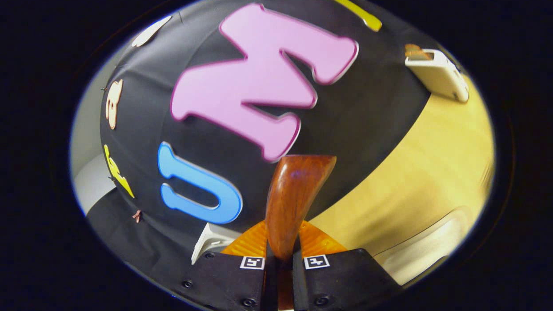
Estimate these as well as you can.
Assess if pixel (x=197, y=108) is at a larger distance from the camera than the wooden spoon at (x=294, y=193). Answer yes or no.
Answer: Yes.
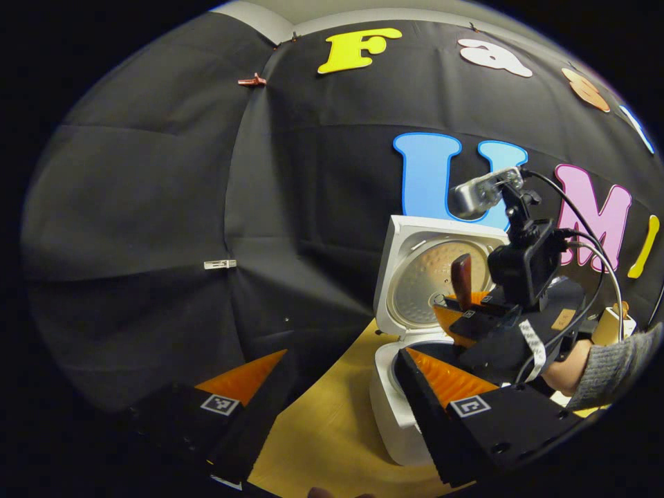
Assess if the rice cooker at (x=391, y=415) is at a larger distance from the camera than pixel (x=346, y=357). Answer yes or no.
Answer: No.
